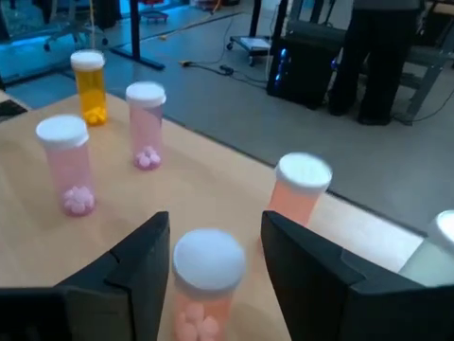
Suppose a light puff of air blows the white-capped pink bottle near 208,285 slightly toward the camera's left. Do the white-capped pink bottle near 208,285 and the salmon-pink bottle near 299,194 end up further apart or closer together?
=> Further apart
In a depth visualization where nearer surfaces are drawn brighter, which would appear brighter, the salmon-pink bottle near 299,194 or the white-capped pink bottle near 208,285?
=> The white-capped pink bottle
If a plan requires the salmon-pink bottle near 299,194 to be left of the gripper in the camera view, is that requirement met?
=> No
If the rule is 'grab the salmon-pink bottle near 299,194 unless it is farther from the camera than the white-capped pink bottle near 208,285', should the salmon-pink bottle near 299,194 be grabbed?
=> No
